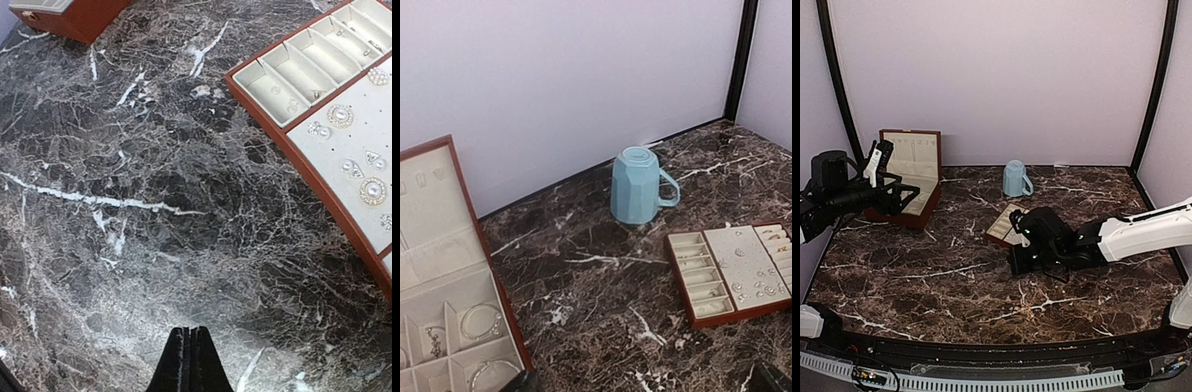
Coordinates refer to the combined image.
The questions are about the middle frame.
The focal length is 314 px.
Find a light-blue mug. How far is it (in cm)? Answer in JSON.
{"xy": [638, 185], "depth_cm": 47.0}
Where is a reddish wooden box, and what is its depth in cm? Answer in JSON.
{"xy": [430, 228], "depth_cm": 31.6}
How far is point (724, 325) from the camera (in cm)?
38.9
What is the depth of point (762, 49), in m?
0.76
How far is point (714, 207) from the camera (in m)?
0.56
